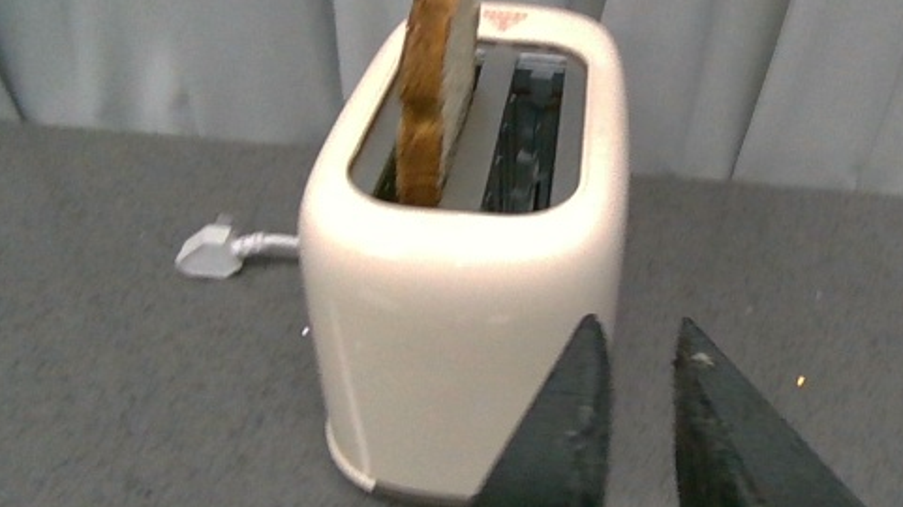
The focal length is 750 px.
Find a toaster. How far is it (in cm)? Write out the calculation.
Location: (447, 307)
Opposite edges: (301, 243), (620, 263)
Apparent size = sqrt((620 - 301)^2 + (263 - 243)^2) = 320 px
Physical size ≈ 12.0 cm
Depth = focal length * physical size / apparent size = 750 * 12.0 / 320 = 28.1 cm
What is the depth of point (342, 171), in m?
0.283
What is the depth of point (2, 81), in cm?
59.4
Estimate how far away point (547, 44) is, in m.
0.387
